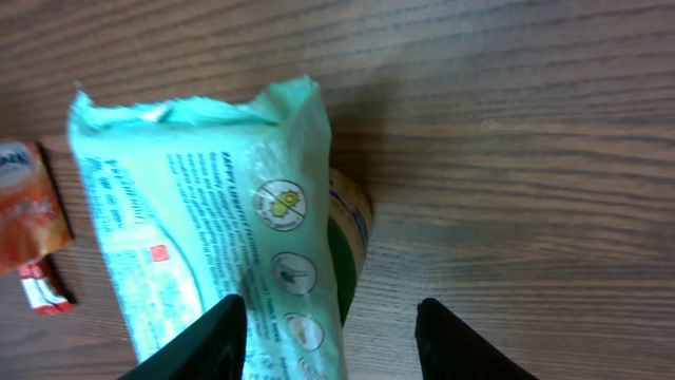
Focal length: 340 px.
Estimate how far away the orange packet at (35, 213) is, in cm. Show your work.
Actual size ≈ 7.5 cm
Opposite edges: (35, 145), (35, 259)
Size in pixels = 259 - 145 = 114 px
Distance = focal length · actual size / size in pixels = 340 · 7.5 / 114 = 22.4 cm
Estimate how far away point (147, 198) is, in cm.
9.0
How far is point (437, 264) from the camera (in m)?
0.194
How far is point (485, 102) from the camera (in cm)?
16.6
